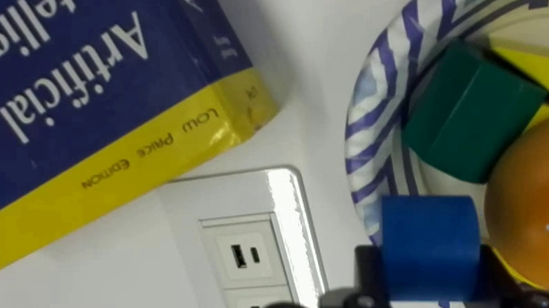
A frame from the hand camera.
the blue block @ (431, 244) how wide 3.0 cm
